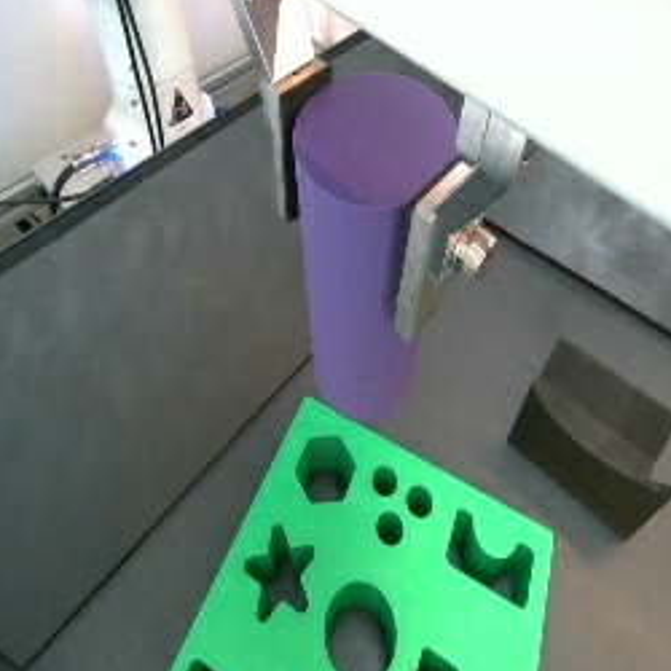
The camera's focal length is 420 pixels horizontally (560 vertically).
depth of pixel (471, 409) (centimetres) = 45.8
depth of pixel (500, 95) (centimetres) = 7.3
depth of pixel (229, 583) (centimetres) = 32.0
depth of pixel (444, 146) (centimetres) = 12.8
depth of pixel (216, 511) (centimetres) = 40.1
